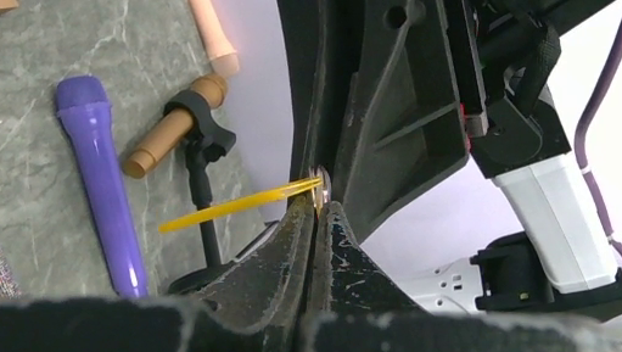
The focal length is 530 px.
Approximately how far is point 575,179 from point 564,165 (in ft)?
0.071

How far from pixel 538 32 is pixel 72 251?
0.445m

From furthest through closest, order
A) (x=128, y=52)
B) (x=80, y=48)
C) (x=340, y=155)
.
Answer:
(x=128, y=52) > (x=80, y=48) > (x=340, y=155)

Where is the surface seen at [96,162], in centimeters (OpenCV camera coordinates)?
(-20.7, -1.4, 52.2)

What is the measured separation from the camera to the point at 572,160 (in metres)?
0.341

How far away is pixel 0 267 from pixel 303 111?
1.065 feet

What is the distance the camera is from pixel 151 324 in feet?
0.114

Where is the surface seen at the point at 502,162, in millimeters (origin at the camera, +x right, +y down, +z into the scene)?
(116, -8, 311)

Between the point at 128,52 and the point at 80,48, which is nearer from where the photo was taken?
the point at 80,48

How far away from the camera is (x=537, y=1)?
0.250 m

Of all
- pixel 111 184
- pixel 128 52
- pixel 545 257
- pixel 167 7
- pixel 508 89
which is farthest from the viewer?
pixel 167 7

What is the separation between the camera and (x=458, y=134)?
0.198 meters

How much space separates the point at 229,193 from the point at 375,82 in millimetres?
639

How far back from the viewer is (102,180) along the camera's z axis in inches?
20.63

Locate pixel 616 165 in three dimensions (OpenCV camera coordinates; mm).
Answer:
(451, -16, 747)

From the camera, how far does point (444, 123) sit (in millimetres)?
197

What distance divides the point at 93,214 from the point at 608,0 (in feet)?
1.566

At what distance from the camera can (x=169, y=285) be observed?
0.586 m

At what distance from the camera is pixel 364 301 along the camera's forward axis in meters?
0.079

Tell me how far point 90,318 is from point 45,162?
1.719 feet

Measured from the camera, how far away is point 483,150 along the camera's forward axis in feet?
1.024

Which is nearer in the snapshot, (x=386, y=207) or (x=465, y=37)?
(x=386, y=207)

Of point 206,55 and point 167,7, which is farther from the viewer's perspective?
point 206,55
